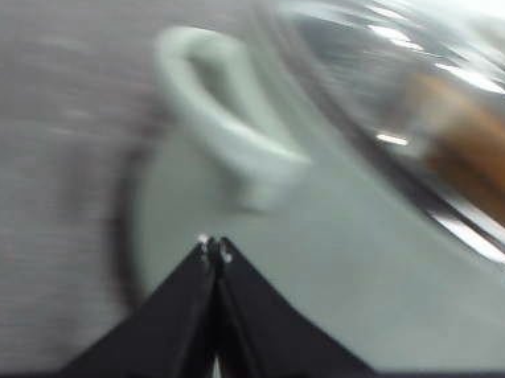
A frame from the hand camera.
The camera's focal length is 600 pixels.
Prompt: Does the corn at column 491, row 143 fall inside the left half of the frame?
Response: No.

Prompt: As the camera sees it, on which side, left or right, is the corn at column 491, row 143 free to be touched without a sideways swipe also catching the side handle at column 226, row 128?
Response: Right.

